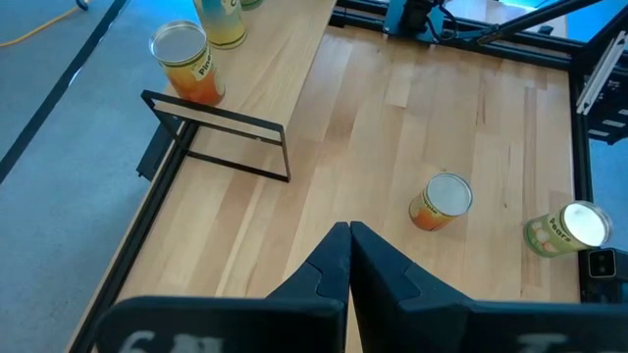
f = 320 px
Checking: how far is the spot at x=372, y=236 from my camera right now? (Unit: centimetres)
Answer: 9.2 centimetres
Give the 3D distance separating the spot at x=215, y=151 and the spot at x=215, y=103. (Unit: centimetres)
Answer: 15.7 centimetres
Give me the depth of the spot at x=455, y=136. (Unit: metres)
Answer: 0.620 metres
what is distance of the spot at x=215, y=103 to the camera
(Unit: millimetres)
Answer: 458 millimetres
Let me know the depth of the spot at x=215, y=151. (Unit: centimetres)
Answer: 59.8 centimetres
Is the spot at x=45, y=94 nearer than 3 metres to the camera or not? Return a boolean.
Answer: true
